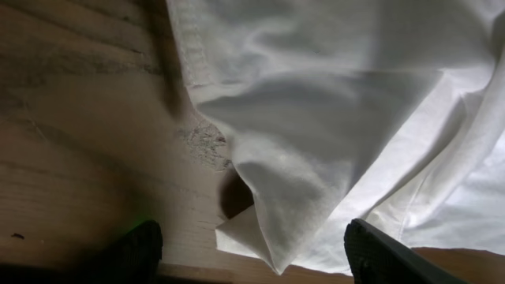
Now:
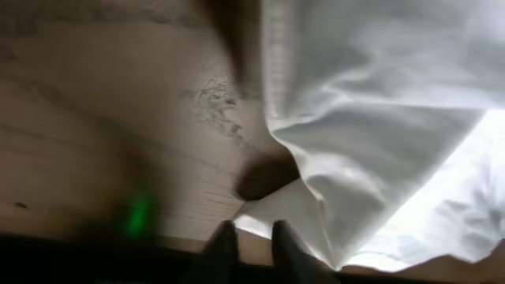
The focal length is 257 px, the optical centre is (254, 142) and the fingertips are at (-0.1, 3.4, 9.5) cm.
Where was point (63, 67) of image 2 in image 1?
[67, 112]
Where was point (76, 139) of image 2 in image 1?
[75, 173]
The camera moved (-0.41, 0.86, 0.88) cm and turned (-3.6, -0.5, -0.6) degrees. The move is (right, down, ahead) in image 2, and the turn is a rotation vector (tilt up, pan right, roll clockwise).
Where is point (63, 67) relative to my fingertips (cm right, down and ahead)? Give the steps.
In image 1: (67, 112)
Lens distortion: small
With the camera's turn undone = (67, 112) rotated by (3.6, 0.5, 0.6) degrees = (69, 94)
Disparity in y = 94 - 67 = 27 px
Pixels from centre = 94 - 142 = -48 px
Depth = (focal length * move down - pixels from centre * move ahead) / disparity = (257 * 0.86 - (-48) * 0.88) / 27 = (221.02 - (-42.24)) / 27 = 263.26 / 27 = 9.8 cm
Right of the camera = (x - centre x) * depth / focal length = (63 - 254) * 9.8 / 257 = -7.3 cm
Down from the camera = (y - centre y) * depth / focal length = (67 - 142) * 9.8 / 257 = -2.9 cm
Offset = (right, down, depth) - fingertips = (-7.3, -2.9, 9.8) - (-0.1, 3.4, 9.5) = (-7.2, -6.3, 0.3) cm
Between the fingers? no
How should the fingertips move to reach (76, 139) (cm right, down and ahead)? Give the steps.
In image 1: (75, 173)
Lens distortion: small
With the camera's turn undone = (75, 173) rotated by (3.6, 0.5, 0.6) degrees = (79, 155)
Disparity in y = 155 - 139 = 16 px
Pixels from centre = 155 - 142 = 13 px
Depth = (focal length * move down - pixels from centre * move ahead) / disparity = (257 * 0.86 - 13 * 0.88) / 16 = (221.02 - 11.44) / 16 = 209.58 / 16 = 13.1 cm
Right of the camera = (x - centre x) * depth / focal length = (76 - 254) * 13.1 / 257 = -9.1 cm
Down from the camera = (y - centre y) * depth / focal length = (139 - 142) * 13.1 / 257 = -0.2 cm
Offset = (right, down, depth) - fingertips = (-9.1, -0.2, 13.1) - (-0.1, 3.4, 9.5) = (-9.0, -3.6, 3.6) cm
Between the fingers? no
